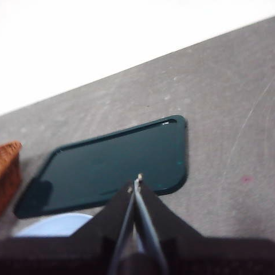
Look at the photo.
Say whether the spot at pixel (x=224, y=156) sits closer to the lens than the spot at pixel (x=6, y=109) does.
yes

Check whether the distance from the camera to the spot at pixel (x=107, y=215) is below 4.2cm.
no

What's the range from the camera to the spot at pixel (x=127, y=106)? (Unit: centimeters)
Its depth is about 54.7cm.

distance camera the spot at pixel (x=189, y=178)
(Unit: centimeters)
Looks like 30.9cm.

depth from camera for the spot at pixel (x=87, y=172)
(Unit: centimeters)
It's about 39.6cm away.

